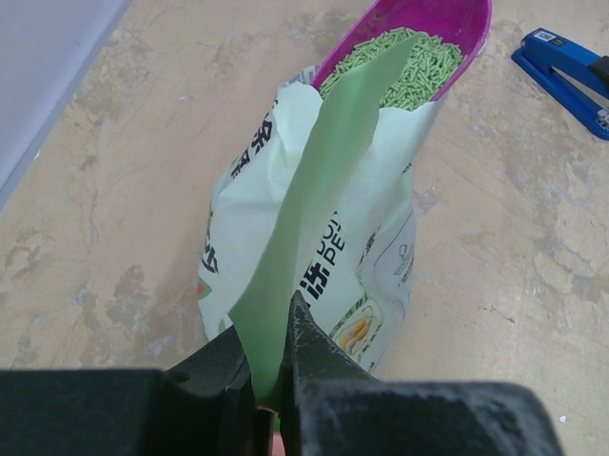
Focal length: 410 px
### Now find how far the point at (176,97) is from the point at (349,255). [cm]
41.0 centimeters

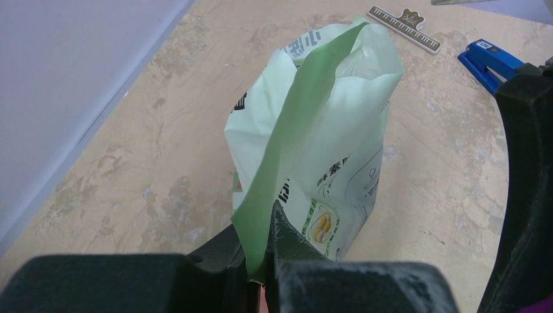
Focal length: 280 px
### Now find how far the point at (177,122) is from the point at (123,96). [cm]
12.2 centimeters

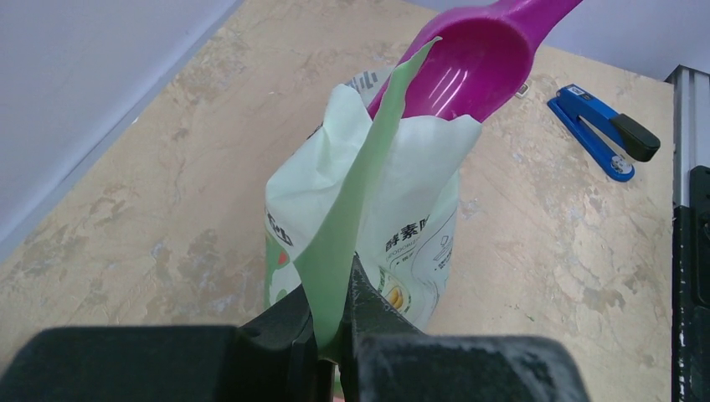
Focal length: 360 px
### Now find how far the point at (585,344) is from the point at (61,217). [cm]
60.3 centimeters

